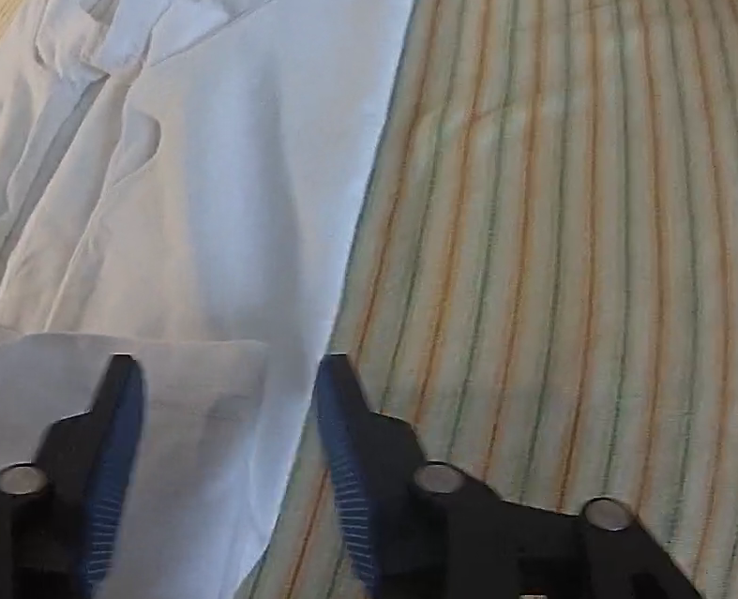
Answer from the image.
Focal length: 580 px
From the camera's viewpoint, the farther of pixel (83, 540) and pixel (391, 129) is pixel (391, 129).
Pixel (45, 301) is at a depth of 17.0 cm.
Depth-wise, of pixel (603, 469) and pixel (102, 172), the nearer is pixel (603, 469).
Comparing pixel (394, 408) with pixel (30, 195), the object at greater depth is pixel (30, 195).
